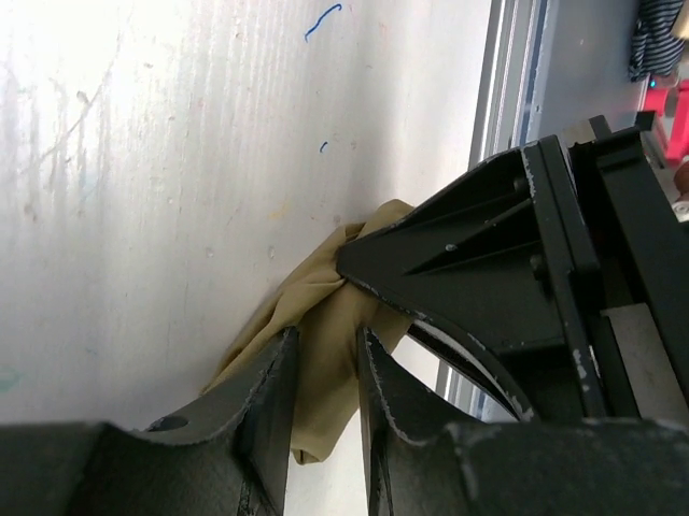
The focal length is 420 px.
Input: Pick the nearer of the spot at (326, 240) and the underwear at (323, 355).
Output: The underwear at (323, 355)
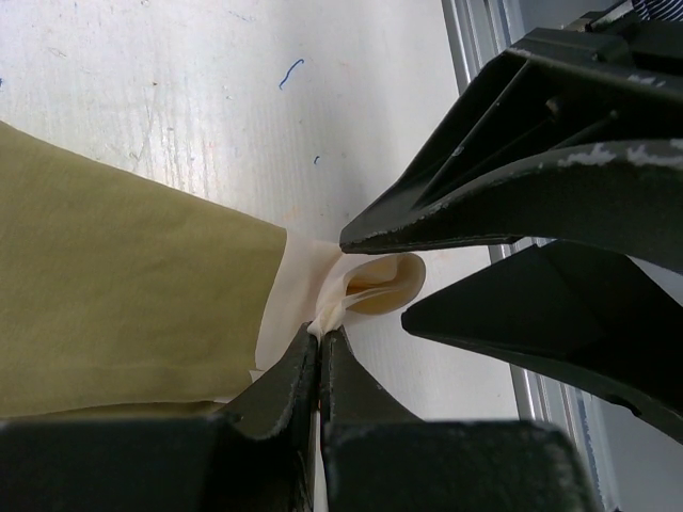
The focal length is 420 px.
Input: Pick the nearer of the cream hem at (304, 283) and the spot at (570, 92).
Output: The spot at (570, 92)
